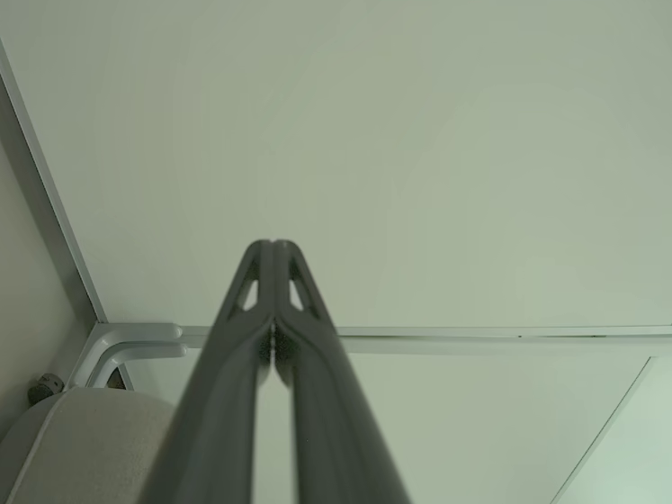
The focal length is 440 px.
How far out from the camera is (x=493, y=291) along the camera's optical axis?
0.862 meters

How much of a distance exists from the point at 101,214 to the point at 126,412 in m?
0.331

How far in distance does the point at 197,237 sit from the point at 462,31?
508mm

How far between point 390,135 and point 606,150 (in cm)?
30.3

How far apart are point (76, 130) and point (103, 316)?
0.419m

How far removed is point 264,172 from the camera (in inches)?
26.88

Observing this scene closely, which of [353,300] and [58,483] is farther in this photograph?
[353,300]

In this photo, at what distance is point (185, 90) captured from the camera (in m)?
0.590

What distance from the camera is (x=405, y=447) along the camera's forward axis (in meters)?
1.192

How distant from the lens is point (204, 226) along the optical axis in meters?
0.739

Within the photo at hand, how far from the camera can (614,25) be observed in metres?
0.571

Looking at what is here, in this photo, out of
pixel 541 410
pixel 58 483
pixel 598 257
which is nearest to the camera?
pixel 58 483

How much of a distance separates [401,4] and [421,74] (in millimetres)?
93

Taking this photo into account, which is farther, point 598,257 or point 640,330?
point 640,330

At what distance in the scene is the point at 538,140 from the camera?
66.7 centimetres

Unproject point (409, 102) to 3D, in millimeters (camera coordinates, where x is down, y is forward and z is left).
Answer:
(-210, 628, -102)

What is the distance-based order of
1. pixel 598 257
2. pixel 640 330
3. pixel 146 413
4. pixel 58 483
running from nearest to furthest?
pixel 58 483
pixel 146 413
pixel 598 257
pixel 640 330

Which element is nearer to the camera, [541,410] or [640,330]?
[640,330]

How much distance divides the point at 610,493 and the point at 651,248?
901 millimetres

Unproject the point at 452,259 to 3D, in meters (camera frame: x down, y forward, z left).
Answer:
(0.012, 0.812, -0.200)

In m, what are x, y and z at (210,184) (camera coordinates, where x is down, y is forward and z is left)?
(-0.110, 0.687, 0.200)

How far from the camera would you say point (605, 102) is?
0.633m

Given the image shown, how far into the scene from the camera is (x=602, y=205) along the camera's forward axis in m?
0.739
